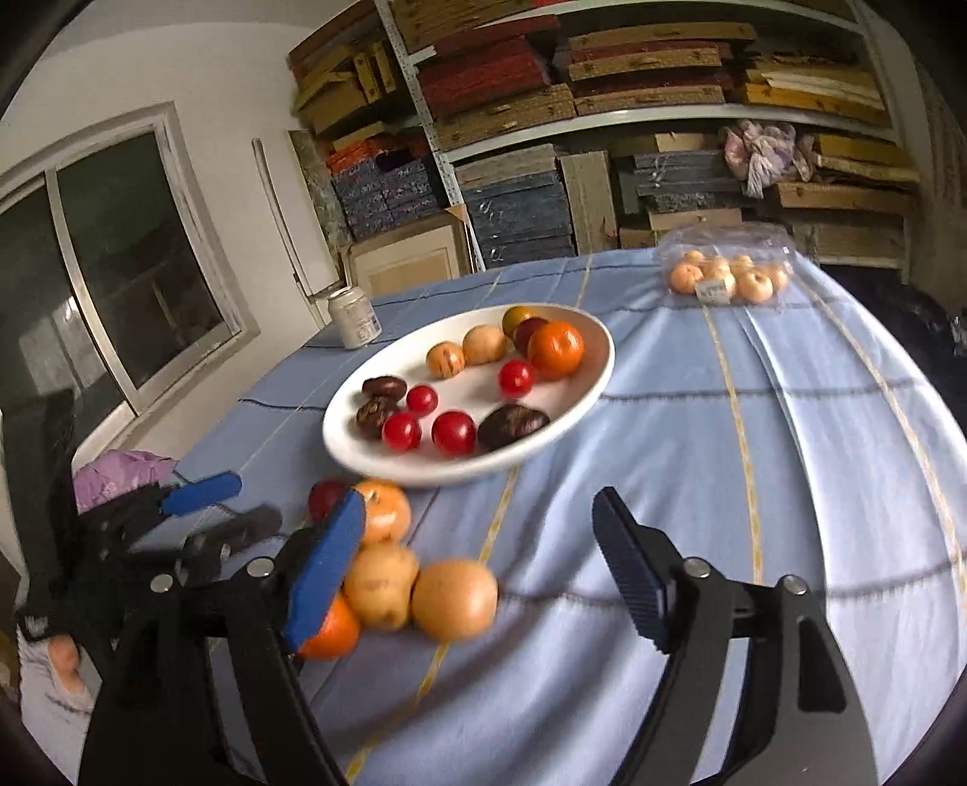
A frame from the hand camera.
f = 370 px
Question: Find the distance between the orange at (556, 349) and the white plate at (598, 375).
Answer: 4 cm

Question: The white can less wide than 10 cm? Write 1 for yes and 0 for no.
Answer: 1

Question: What is the distance between the camera and the white can?
Answer: 52 cm

Question: What depth does the camera see the orange at?
Answer: 28 cm

